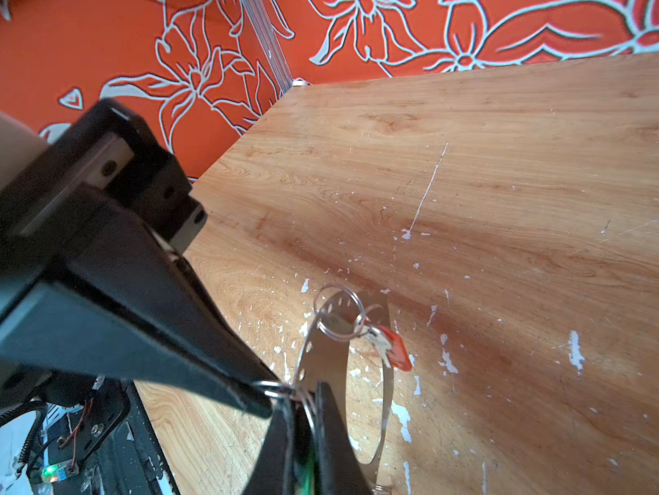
Query: Find which of the point at (x=322, y=197) and the point at (x=482, y=315) lies farther from the camera.
Result: the point at (x=322, y=197)
Query: Nearer to camera: the point at (x=409, y=315), or the point at (x=400, y=200)?
Result: the point at (x=409, y=315)
Query: How far from the camera would you say the point at (x=441, y=222) is? Roughly is fine.
Result: 14 inches
Query: Which lies at a shorter distance from the camera: the point at (x=288, y=319) or the point at (x=68, y=46)?
Result: the point at (x=288, y=319)
Query: Checking: how far is the point at (x=409, y=315) from the point at (x=400, y=200)? Roughly is fine.
Result: 6 inches
